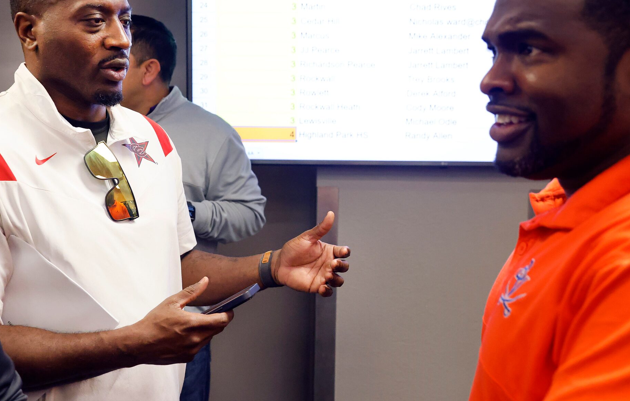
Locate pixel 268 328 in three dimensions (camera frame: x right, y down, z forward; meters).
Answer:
(-0.21, 0.57, 2.66)

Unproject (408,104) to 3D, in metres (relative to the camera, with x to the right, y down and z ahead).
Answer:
(0.35, -0.37, 2.25)

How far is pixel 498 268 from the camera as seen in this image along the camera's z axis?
2.34 meters

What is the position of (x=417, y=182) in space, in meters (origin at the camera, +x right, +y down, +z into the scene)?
(0.39, -0.07, 2.31)

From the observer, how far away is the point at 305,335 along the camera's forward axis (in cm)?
268

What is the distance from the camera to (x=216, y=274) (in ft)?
4.80

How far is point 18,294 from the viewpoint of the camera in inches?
42.2

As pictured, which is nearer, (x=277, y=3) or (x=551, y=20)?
(x=551, y=20)

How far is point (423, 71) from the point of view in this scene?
2.23 metres

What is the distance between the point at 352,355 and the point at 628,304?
1.75 meters

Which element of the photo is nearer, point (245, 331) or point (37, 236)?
point (37, 236)

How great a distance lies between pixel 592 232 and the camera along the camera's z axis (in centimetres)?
77

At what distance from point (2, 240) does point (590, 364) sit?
942 millimetres

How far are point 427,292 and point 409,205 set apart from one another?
13.8 inches

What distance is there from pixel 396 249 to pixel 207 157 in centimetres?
81

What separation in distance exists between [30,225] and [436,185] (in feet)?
5.29

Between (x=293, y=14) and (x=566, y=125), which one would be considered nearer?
(x=566, y=125)

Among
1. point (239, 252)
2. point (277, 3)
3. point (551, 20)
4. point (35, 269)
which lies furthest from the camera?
point (239, 252)

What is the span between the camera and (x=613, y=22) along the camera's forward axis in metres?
0.80

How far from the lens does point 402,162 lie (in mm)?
2266

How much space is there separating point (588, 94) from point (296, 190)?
179 centimetres

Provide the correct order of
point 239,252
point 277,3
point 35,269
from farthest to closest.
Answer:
point 239,252
point 277,3
point 35,269

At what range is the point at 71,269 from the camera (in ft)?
3.56
